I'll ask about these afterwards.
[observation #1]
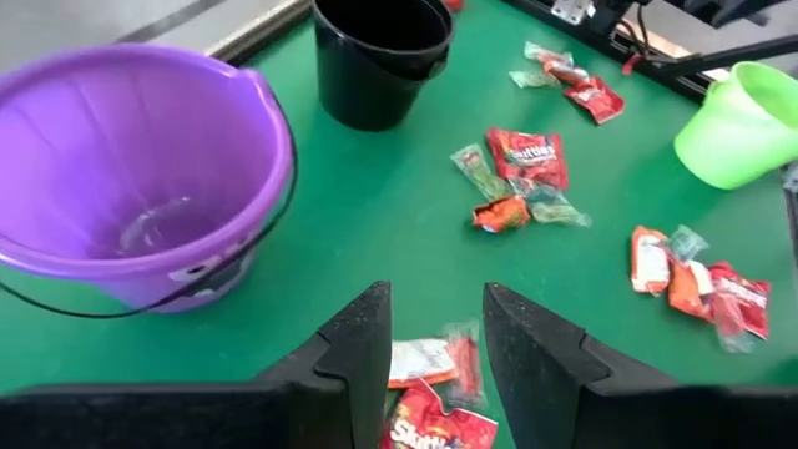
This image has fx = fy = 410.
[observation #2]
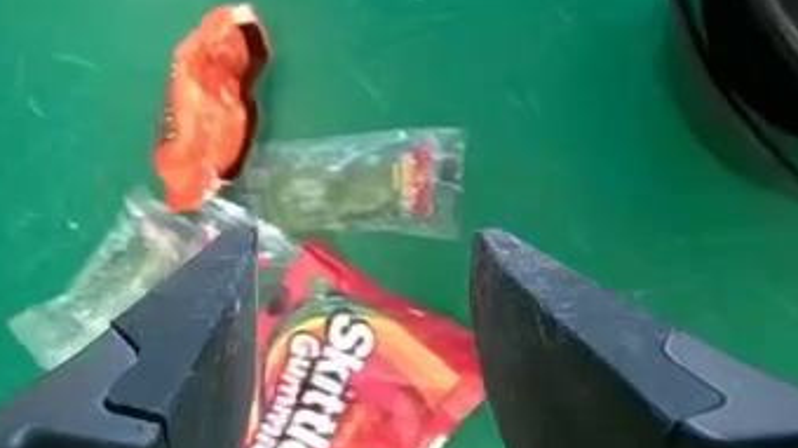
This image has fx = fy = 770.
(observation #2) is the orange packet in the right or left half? Left.
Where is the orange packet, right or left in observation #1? Right.
